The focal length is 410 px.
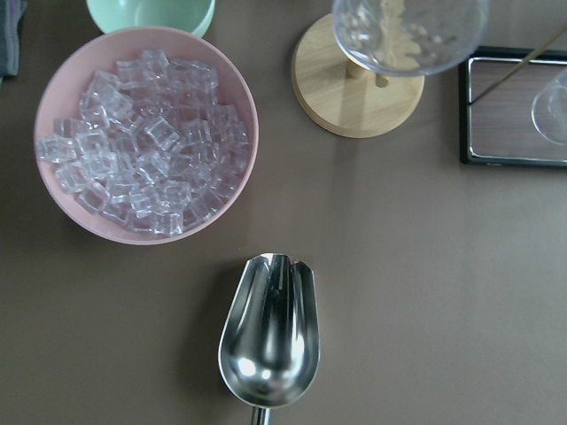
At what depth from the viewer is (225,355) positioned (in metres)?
0.396

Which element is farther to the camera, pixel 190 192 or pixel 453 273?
pixel 453 273

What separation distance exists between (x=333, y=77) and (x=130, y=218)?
0.864ft

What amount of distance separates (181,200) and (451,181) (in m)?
0.291

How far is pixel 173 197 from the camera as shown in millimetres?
398

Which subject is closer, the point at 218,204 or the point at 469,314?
the point at 218,204

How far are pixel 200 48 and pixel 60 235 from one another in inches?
9.93

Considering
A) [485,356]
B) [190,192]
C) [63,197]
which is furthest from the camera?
[485,356]

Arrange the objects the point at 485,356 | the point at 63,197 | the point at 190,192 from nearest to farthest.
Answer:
the point at 63,197, the point at 190,192, the point at 485,356

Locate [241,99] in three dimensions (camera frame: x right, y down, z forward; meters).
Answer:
(-0.040, -0.105, 0.384)

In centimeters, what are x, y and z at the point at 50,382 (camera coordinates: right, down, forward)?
(-24.5, 17.9, 42.7)

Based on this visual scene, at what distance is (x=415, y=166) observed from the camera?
1.495 feet

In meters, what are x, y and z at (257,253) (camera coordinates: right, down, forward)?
(-0.029, 0.046, 0.444)

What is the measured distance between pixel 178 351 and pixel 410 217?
11.31 inches

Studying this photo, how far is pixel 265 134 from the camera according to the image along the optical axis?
461 mm

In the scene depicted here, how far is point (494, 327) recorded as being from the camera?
1.426 ft

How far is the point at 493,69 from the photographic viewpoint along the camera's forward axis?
0.464m

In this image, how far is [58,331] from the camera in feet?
1.423

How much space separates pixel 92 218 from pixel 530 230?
0.449 meters

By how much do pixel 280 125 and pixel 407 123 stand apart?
144 mm

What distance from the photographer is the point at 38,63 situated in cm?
47.1

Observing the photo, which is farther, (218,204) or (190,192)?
(190,192)

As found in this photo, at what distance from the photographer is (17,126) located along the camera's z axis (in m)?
0.462
